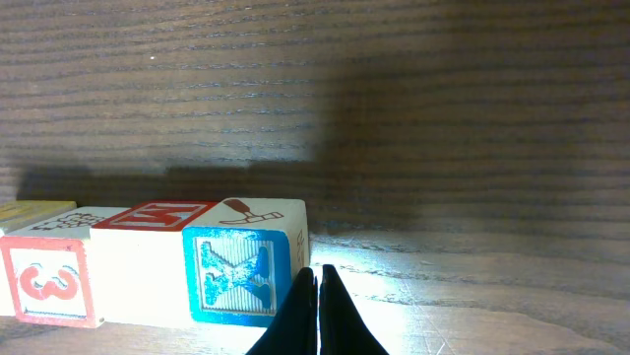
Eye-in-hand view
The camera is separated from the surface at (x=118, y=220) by 9.7 centimeters.
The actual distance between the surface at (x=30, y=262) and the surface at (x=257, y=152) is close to 7.7 centimeters.
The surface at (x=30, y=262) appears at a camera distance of 9.6 centimeters.
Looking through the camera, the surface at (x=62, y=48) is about 11.3 centimeters away.
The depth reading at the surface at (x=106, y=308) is 9.6 centimeters.
